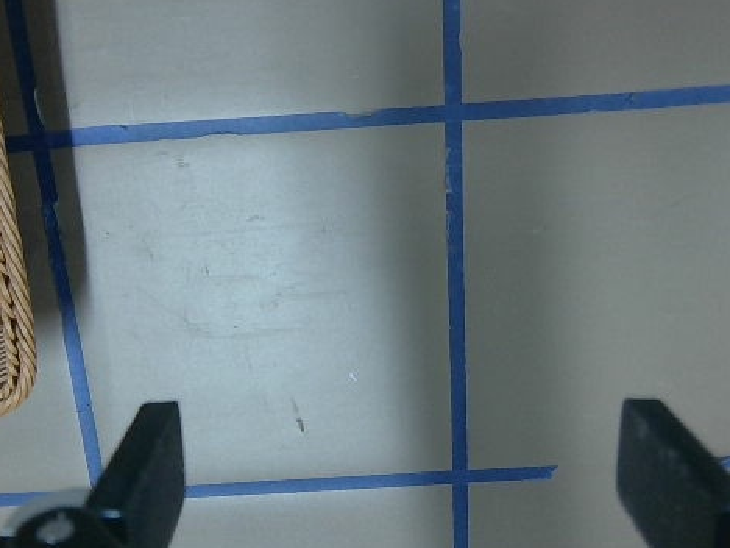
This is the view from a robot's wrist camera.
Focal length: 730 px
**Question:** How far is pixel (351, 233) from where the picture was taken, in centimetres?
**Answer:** Approx. 42.7cm.

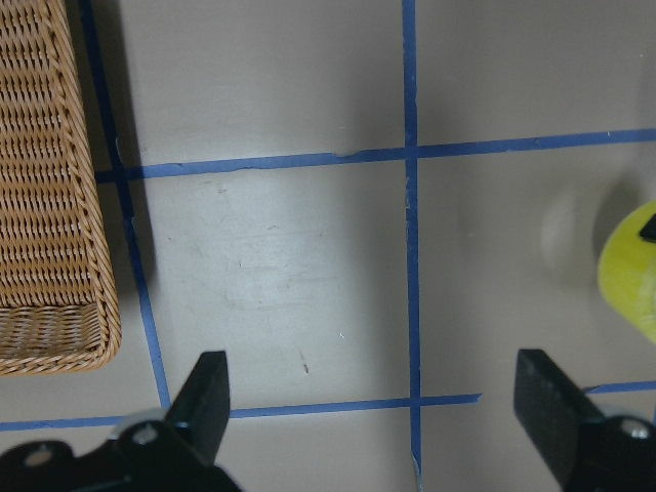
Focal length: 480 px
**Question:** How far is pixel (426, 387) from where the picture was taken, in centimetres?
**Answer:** Approx. 45.1cm.

